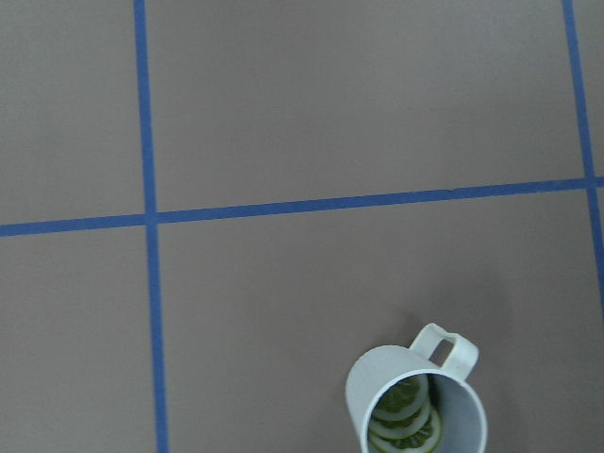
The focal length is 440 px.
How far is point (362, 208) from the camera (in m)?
0.391
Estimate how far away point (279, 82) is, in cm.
39.5
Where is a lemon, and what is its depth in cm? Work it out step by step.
Position in the image: (406, 396)
Edges: (379, 419), (427, 379)
Apparent size = √((427 - 379)² + (419 - 379)²) = 62 px
Physical size ≈ 5.0 cm
Distance = focal length × physical size / apparent size = 440 × 5.0 / 62 = 35.5 cm
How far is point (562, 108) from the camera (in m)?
0.407
